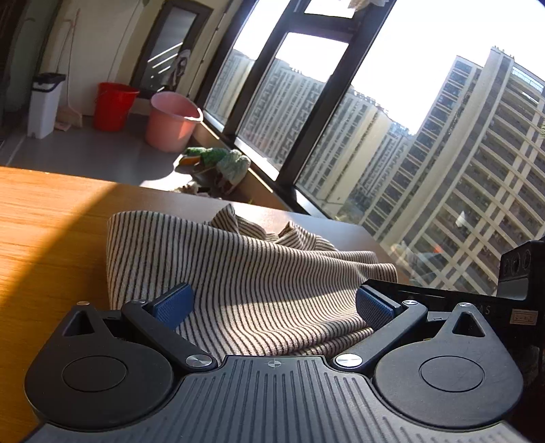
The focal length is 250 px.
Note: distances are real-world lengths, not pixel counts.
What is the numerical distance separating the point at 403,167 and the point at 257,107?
107.0cm

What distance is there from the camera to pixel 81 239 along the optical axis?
15.5cm

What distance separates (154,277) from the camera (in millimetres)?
131

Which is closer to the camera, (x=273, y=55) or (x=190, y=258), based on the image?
(x=190, y=258)

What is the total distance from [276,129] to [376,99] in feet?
2.13

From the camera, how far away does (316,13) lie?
3.638ft

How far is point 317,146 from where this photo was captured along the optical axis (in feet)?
4.10

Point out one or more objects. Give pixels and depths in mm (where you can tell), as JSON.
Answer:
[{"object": "wooden table", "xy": [44, 218]}, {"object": "striped beige-and-black garment", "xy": [245, 272], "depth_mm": 166}]

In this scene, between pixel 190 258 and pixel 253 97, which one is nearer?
pixel 190 258

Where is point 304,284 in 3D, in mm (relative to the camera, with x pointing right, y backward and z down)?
(24, -188, 45)

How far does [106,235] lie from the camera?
17.2 cm

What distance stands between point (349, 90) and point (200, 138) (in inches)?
46.90

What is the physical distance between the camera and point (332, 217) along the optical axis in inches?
47.55

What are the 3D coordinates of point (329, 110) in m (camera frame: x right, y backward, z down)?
(0.277, -1.138, -0.564)

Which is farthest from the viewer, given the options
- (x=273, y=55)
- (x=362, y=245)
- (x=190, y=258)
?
(x=273, y=55)

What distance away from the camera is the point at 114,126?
58.61 inches

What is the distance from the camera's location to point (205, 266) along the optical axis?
0.502ft

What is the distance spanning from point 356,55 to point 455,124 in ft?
1.91
